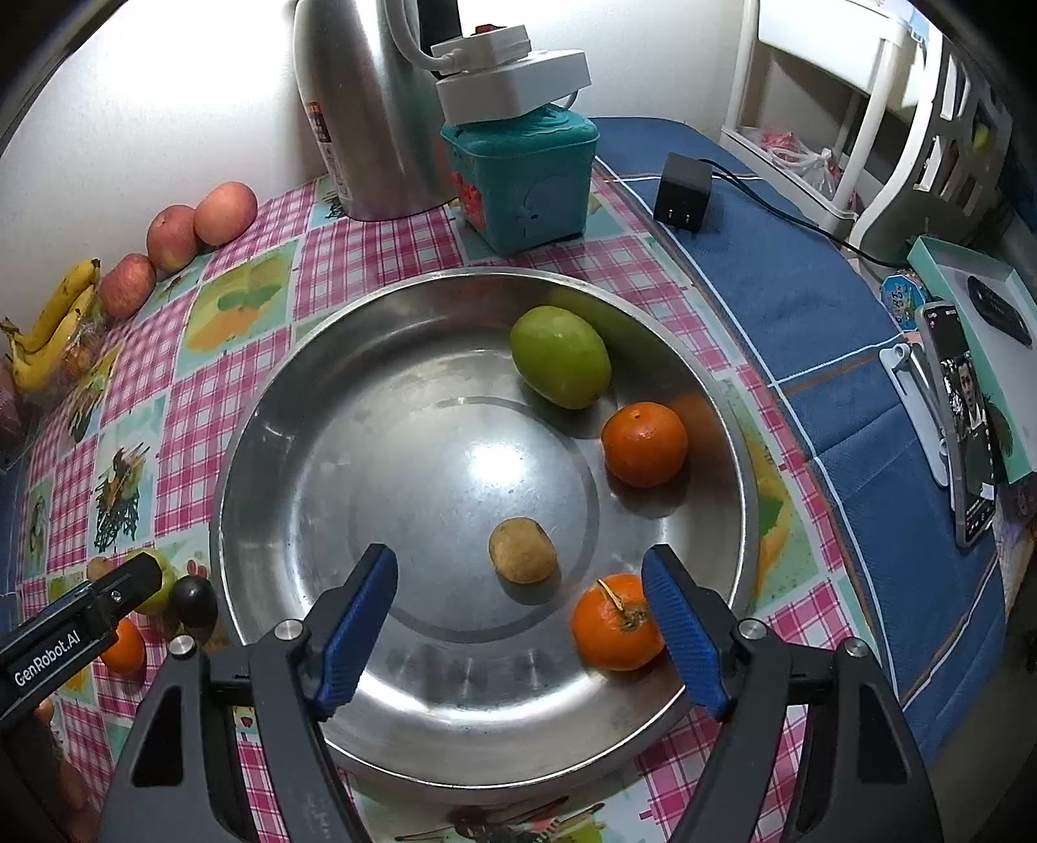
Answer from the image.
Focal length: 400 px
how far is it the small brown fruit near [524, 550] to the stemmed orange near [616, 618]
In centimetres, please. roughly 4.2 cm
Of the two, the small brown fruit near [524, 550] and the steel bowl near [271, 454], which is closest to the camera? the small brown fruit
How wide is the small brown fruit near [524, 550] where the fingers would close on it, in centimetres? roughly 2.3 cm
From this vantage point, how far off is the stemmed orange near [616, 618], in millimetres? roughly 120 mm
